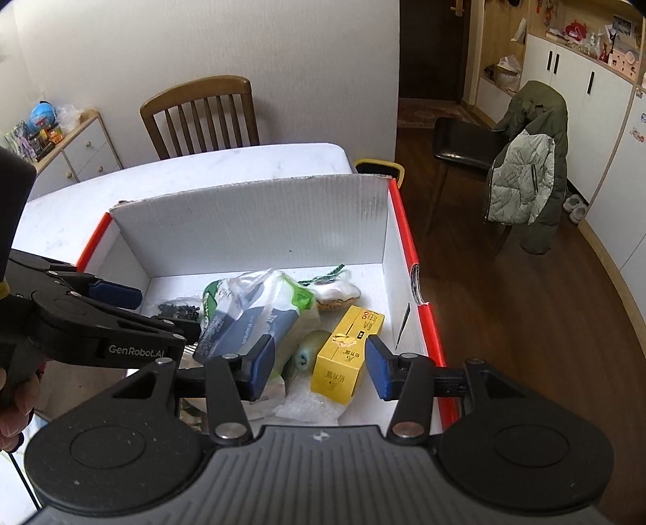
In terms of distance from the camera, by what margin does the surface at [429, 227] exceed the surface at [173, 372], in meters? Answer in JSON. -> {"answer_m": 1.286}
Can you tell how far the surface at [439, 275] is from the camera, in meters? Answer in JSON. -> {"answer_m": 1.234}
What depth does the camera see the surface at [528, 327] at, in meters? Answer in JSON. -> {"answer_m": 1.021}
What's the distance to the surface at [170, 78] from the camera position, in meters? Answer in JSON. -> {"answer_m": 0.908}
The surface at [170, 78] and the surface at [173, 372]: distance, in meters? Answer in JSON. -> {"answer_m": 1.265}
What's the distance to the surface at [477, 193] from the camera position, in meters? Answer in JSON. -> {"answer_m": 1.568}
What's the depth of the surface at [291, 97] in this frame, in meters? Answer in JSON. -> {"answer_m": 1.042}
